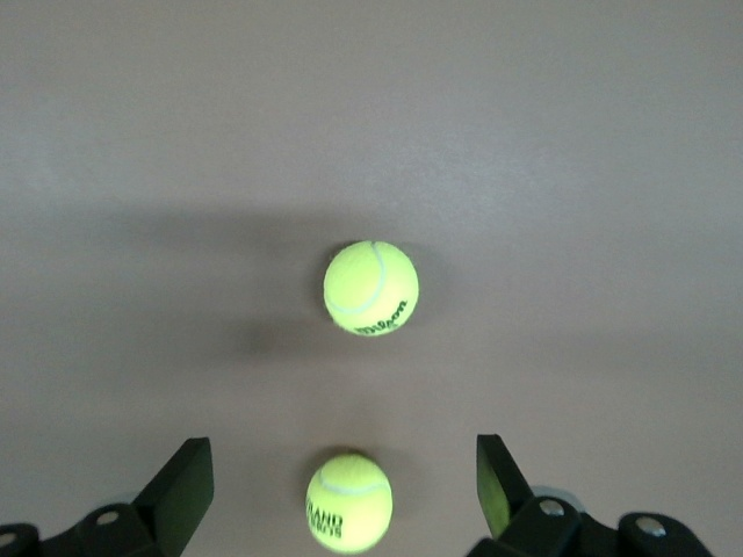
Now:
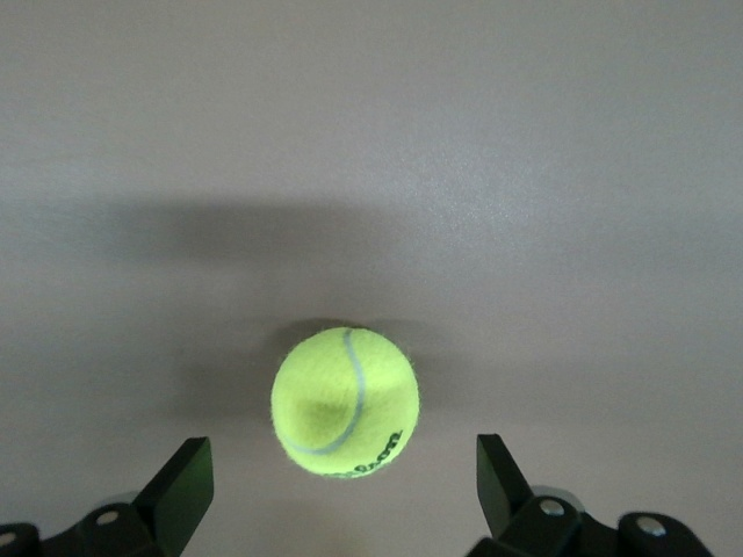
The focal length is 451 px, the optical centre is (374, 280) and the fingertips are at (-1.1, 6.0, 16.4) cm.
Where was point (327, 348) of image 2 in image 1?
[361, 250]
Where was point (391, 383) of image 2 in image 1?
[401, 270]
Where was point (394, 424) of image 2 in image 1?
[402, 294]
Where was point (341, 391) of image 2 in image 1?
[370, 271]
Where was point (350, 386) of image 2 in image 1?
[376, 268]
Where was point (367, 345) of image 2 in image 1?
[385, 248]
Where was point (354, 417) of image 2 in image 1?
[378, 288]
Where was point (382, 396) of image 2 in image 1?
[395, 276]
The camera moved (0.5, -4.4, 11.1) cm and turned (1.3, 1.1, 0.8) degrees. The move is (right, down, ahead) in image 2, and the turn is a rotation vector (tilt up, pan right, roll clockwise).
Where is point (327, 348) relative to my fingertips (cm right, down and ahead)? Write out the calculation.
Same point in image 1: (361, 250)
Lens distortion: small
Without the rotation = (361, 250) rotated by (-1.3, -1.1, -0.8) degrees = (352, 260)
Parallax in y = 260 − 348 = -88 px
Pixels from centre = 260 − 280 = -20 px
Depth = (focal length × move down − pixels from centre × move ahead) / parallax = (451 × (-4.4) − (-20) × 11.1) / (-88) = (-1984.4 − (-222)) / (-88) = -1762.4 / (-88) = 20.0 cm
Right of the camera = (x − centre x) × depth / focal length = (327 − 374) × 20.0 / 451 = -2.1 cm
Down from the camera = (y − centre y) × depth / focal length = (348 − 280) × 20.0 / 451 = 3.0 cm
From the fingertips = (right, down, depth) − fingertips = (-2.1, 3.0, 20.0) − (-1.1, 6.0, 16.4) = (-1.0, -3.0, 3.6) cm
Between the fingers? no
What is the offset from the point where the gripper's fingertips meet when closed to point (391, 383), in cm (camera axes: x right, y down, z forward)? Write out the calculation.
Same point in image 1: (401, 270)
Lens distortion: small
Without the rotation = (401, 270) rotated by (-1.3, -1.1, -0.8) degrees = (392, 280)
Parallax in y = 280 − 383 = -103 px
Pixels from centre = 280 − 280 = 0 px
Depth = (focal length × move down − pixels from centre × move ahead) / parallax = (451 × (-4.4) − 0 × 11.1) / (-103) = (-1984.4 − 0) / (-103) = -1984.4 / (-103) = 19.3 cm
Right of the camera = (x − centre x) × depth / focal length = (391 − 374) × 19.3 / 451 = 0.7 cm
Down from the camera = (y − centre y) × depth / focal length = (383 − 280) × 19.3 / 451 = 4.4 cm
From the fingertips = (right, down, depth) − fingertips = (0.7, 4.4, 19.3) − (-1.1, 6.0, 16.4) = (1.8, -1.6, 2.9) cm
Between the fingers? no
